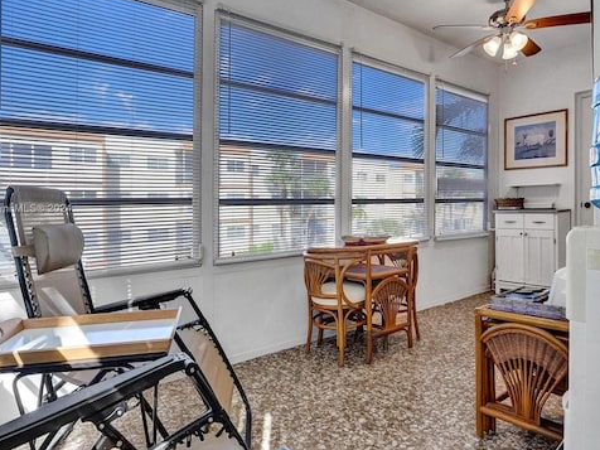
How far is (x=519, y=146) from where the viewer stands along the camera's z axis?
5354 mm

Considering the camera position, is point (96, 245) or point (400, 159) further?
point (400, 159)

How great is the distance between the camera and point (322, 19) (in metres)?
3.51

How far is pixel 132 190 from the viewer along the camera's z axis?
2.64m

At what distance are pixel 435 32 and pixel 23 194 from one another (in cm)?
422

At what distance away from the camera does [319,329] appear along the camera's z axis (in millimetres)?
3352

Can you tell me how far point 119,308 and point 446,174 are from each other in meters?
3.98

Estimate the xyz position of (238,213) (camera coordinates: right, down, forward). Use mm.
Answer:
(-458, -90, 3128)

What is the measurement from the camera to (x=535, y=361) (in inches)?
67.5

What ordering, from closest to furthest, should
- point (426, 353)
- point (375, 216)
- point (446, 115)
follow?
point (426, 353)
point (375, 216)
point (446, 115)

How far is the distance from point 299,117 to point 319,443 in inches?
93.9

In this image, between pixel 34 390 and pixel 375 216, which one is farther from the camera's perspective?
pixel 375 216

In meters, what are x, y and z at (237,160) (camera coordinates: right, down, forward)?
(-0.46, -0.48, 3.08)

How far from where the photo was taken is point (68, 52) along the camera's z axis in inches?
93.3

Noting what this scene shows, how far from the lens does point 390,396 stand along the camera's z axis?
250cm

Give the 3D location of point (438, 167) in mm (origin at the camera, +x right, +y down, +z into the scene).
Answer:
(1603, -677, 4710)

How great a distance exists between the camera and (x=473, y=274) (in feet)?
17.0

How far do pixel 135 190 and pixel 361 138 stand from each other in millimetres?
2135

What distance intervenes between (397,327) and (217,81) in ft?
7.54

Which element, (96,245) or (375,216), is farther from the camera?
(375,216)

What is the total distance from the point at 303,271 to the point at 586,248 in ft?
8.30

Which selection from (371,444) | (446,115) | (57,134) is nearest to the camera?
(371,444)

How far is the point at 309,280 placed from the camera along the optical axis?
319cm
